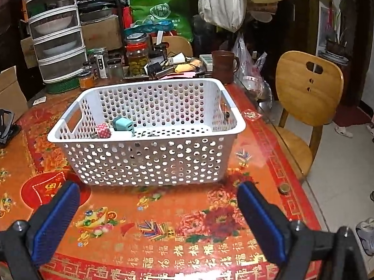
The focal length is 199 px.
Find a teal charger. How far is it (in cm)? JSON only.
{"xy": [122, 125], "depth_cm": 44.1}
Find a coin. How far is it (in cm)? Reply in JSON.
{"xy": [283, 188], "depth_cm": 29.5}
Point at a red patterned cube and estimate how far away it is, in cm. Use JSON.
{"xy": [102, 129], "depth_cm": 41.8}
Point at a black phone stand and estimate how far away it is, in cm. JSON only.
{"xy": [1, 123], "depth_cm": 51.1}
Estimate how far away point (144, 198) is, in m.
0.332
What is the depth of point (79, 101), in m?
0.403
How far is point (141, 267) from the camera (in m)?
0.226
